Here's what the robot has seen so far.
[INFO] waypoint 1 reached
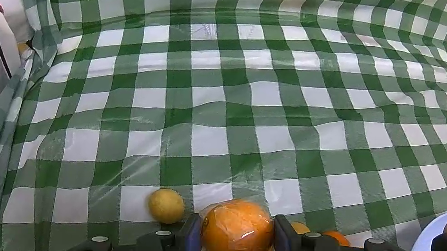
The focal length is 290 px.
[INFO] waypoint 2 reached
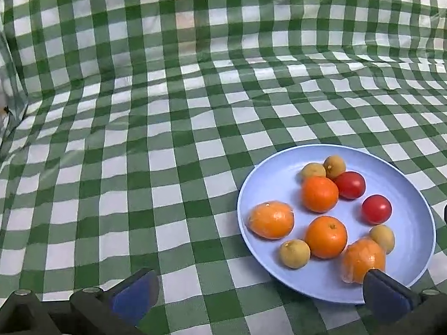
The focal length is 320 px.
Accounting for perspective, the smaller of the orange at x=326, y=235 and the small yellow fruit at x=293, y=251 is the small yellow fruit.
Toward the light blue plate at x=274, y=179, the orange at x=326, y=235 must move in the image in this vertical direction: up.
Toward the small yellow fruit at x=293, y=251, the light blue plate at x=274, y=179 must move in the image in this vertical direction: down.
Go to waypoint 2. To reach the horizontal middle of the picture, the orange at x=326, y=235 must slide left.
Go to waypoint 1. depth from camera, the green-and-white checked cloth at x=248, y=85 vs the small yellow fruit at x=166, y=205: farther
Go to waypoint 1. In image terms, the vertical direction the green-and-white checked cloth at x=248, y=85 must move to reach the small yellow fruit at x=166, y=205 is down.
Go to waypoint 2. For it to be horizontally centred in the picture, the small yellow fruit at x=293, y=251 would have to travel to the left.
